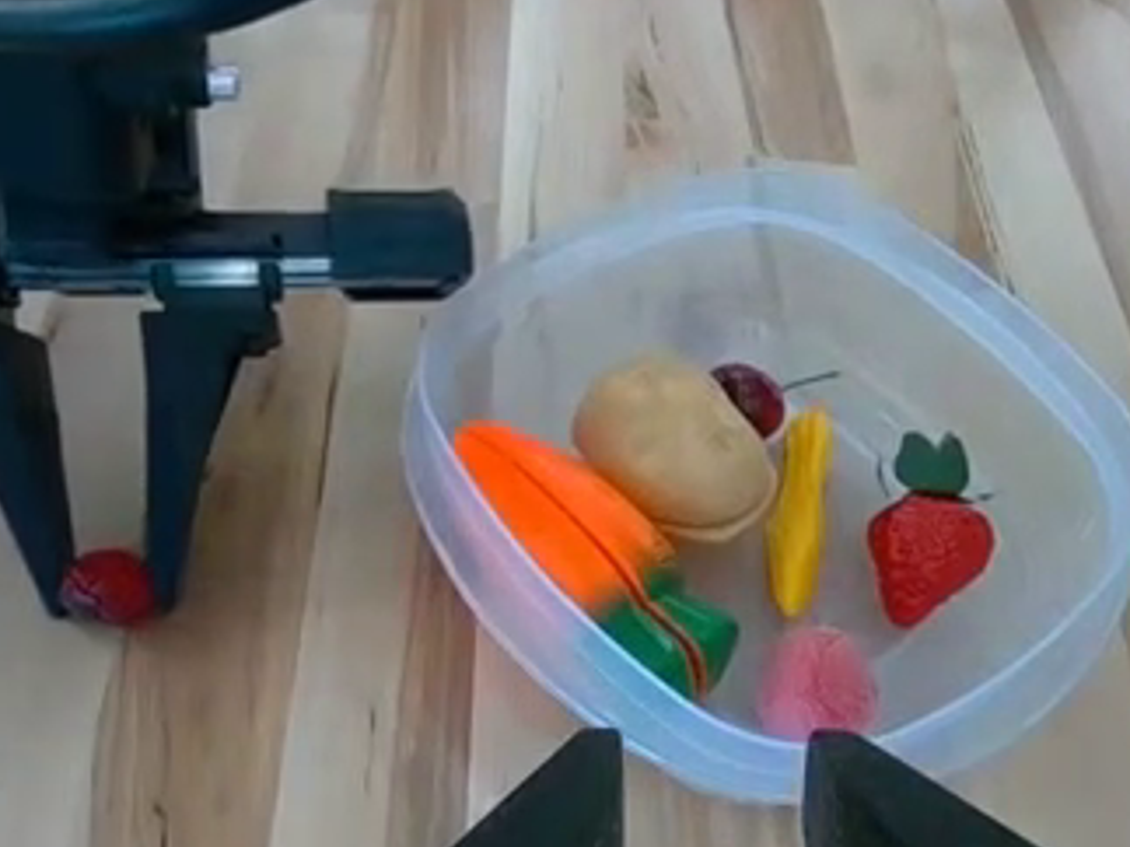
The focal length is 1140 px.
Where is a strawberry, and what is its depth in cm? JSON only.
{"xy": [928, 540], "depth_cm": 29.9}
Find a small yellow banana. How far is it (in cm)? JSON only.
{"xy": [799, 523], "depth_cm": 30.9}
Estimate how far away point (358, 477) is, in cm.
31.9
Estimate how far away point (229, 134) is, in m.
0.392
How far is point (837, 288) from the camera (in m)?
0.349
